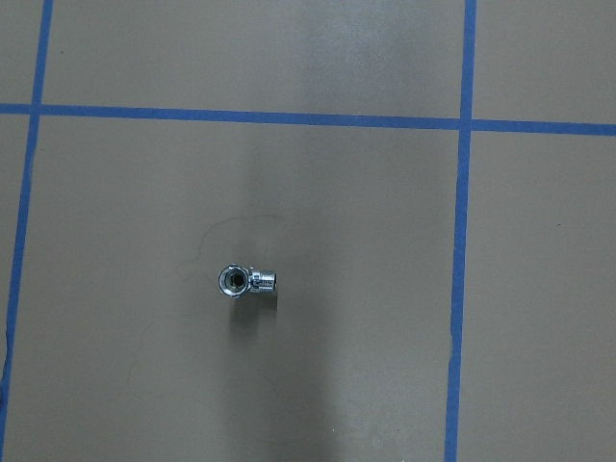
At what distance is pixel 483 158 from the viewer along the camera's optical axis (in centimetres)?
38.8

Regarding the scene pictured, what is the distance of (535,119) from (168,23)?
34.6cm

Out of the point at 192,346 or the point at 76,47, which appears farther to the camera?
the point at 76,47

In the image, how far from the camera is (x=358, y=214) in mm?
393

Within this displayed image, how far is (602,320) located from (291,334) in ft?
0.862

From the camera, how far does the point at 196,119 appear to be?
41.0 cm

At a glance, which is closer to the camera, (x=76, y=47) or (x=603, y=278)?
(x=603, y=278)

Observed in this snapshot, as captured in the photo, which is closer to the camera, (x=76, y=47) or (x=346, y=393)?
(x=346, y=393)

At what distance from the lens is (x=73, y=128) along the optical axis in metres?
0.419

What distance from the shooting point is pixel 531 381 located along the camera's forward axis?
37.2 centimetres

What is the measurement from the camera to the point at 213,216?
403 millimetres

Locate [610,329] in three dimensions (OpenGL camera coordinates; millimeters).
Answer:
(253, -84, -370)

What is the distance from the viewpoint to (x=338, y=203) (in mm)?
396

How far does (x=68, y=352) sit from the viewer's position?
15.91 inches

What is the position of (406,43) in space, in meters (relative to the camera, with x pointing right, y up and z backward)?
(0.089, 0.167, -0.400)

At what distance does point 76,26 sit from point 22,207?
0.593 ft

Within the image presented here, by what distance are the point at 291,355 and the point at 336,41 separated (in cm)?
28.5

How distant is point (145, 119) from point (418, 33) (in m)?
0.262

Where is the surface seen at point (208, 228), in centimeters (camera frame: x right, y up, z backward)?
(-9.1, 0.1, -40.3)

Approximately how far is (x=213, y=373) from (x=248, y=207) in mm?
151

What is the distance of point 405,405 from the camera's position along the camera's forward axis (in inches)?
14.91
